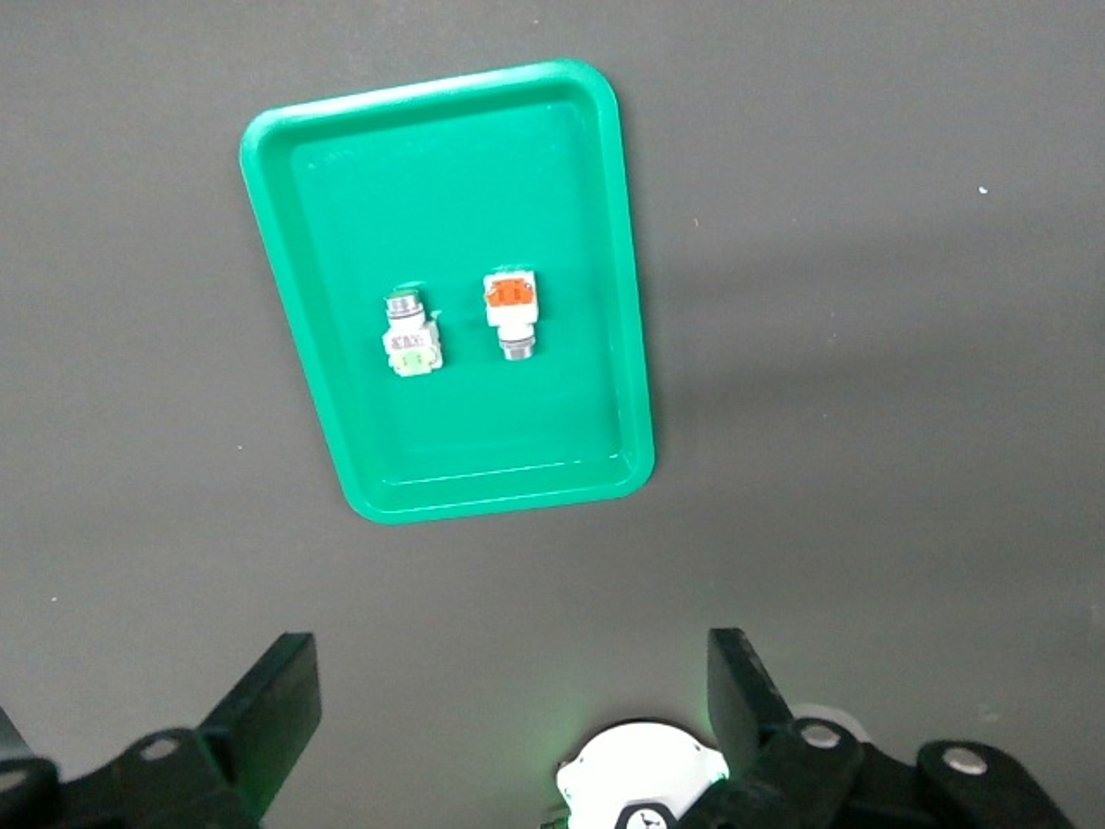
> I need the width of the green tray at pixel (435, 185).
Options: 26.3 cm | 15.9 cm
26.3 cm
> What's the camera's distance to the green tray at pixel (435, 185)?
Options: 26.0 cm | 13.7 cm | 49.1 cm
49.1 cm
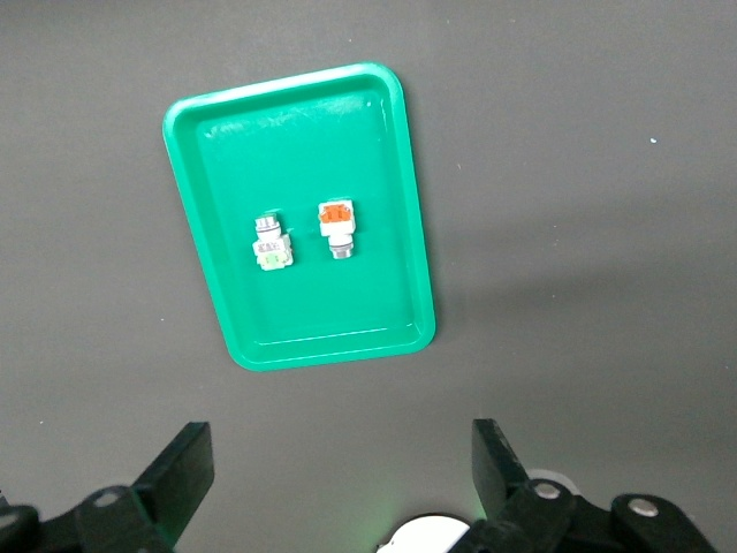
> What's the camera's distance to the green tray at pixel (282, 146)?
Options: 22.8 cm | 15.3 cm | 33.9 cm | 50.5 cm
50.5 cm
